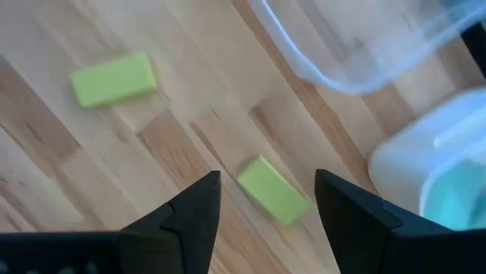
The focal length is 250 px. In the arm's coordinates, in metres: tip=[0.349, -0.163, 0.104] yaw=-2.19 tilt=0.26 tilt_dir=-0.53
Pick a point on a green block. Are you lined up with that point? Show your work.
Green block: pixel (260, 179)
Where the gripper would land: (262, 145)
Offset right in the picture ~ -0.002 m
Offset up in the picture ~ -0.027 m
Picture right, in the arm's axes = (cos(yaw), sin(yaw)) = (cos(-2.19), sin(-2.19)) = (-0.580, -0.814)
Picture up, in the arm's axes = (-sin(yaw), cos(yaw)) = (0.814, -0.580)
Move = offset right * picture right + offset up * picture up = -0.002 * (-0.580, -0.814) + (-0.027) * (0.814, -0.580) = (-0.021, 0.017) m
Goal = tip + move = (0.349, -0.163) + (-0.021, 0.017) = (0.328, -0.146) m
Distance to move = sqrt((-0.021)**2 + 0.017**2) = 0.027 m
Lined up (within 0.02 m)? 0.027 >= 0.02, so no
